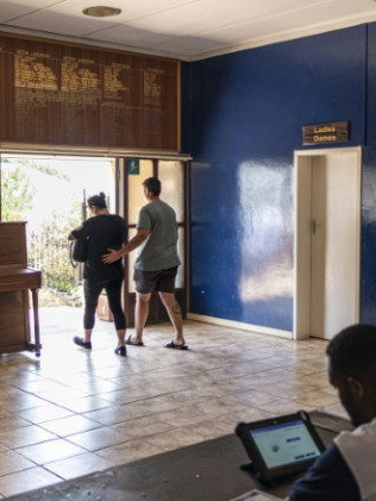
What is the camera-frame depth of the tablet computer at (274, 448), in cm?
216.6
